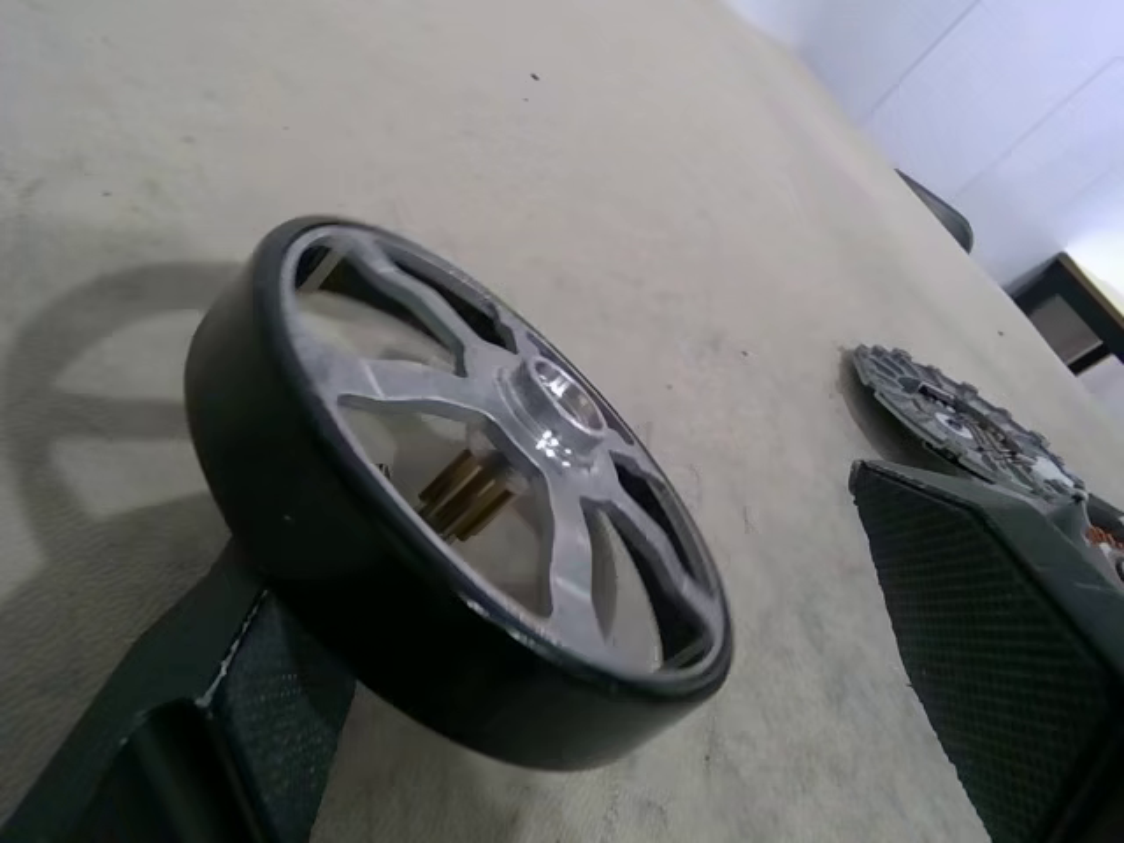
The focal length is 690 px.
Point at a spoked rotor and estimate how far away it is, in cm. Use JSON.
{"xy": [566, 536], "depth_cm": 8.4}
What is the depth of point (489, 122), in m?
0.220
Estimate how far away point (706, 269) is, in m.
0.251
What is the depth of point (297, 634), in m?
0.072
